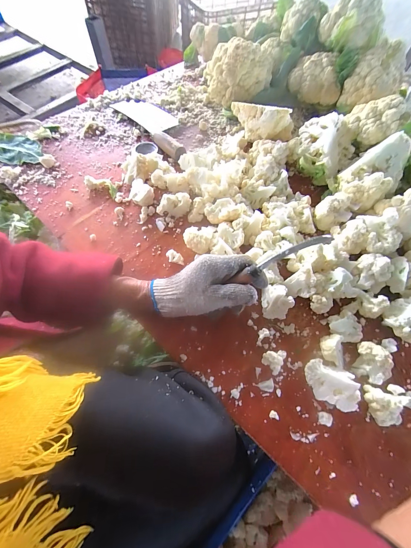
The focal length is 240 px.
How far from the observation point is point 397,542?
0.189 meters

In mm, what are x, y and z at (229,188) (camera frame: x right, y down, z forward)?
(42, -150, 430)

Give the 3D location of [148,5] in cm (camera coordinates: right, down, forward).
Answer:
(-27.2, -128.6, 117.4)

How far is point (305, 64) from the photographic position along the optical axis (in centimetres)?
54.0

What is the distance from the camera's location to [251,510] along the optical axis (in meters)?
0.344

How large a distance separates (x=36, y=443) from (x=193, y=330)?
22.8 cm

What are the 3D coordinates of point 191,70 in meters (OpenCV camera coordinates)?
(-0.039, -0.572, 0.686)

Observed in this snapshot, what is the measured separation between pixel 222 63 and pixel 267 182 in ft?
0.975

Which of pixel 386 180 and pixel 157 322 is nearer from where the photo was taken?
pixel 157 322

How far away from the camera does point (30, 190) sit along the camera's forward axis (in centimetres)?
45.3

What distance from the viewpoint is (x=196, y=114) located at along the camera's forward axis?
0.585 m

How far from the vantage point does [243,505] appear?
33.4 centimetres

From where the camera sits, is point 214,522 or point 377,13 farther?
point 377,13

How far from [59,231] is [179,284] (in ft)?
0.837

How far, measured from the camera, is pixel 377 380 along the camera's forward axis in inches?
12.40

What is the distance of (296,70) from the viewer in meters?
0.544

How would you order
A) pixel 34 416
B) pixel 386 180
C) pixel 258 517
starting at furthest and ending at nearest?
pixel 386 180 > pixel 258 517 > pixel 34 416

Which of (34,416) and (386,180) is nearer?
(34,416)

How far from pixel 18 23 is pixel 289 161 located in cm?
236.2

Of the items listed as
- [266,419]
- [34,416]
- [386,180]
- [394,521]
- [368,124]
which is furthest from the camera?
[368,124]

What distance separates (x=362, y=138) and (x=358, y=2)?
0.918 feet

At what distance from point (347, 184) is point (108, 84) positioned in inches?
32.32

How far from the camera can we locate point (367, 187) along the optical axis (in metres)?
0.391
